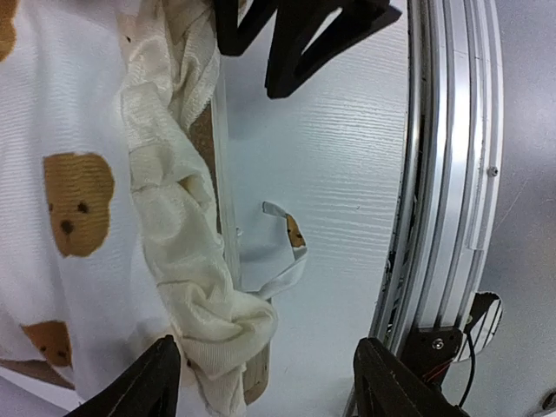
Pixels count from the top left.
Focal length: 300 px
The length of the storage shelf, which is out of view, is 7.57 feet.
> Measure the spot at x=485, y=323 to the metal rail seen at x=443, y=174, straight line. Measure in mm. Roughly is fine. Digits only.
201
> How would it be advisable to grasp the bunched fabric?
Pinch a raised fold gently.
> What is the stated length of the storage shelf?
The stated length of the storage shelf is 7.57 feet.
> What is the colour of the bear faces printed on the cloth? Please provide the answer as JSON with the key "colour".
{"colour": "brown"}
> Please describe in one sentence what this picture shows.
The picture shows cream-coloured fabric bunched up on a white surface beside a white cloth printed with brown bear faces, with metal rails to the right and black gripper parts at the edges.
